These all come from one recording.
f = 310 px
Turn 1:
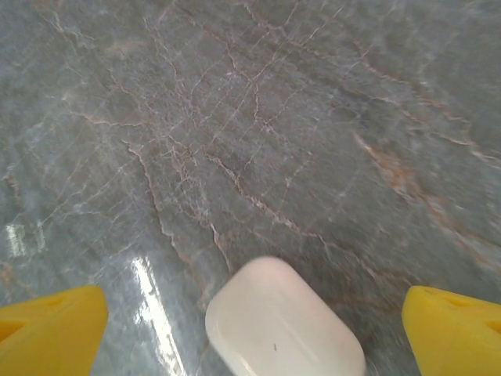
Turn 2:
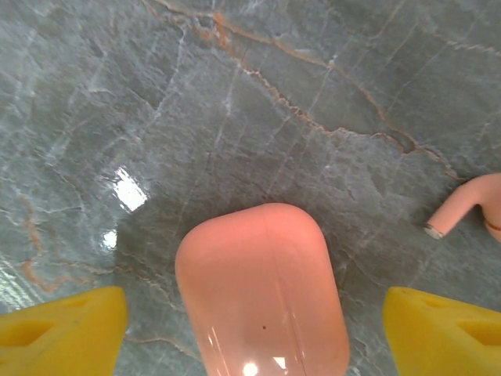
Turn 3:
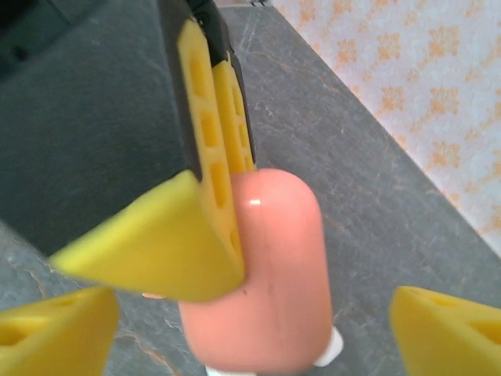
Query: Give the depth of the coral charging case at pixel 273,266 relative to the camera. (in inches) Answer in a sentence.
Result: The coral charging case at pixel 273,266 has a depth from the camera of 3.0in.
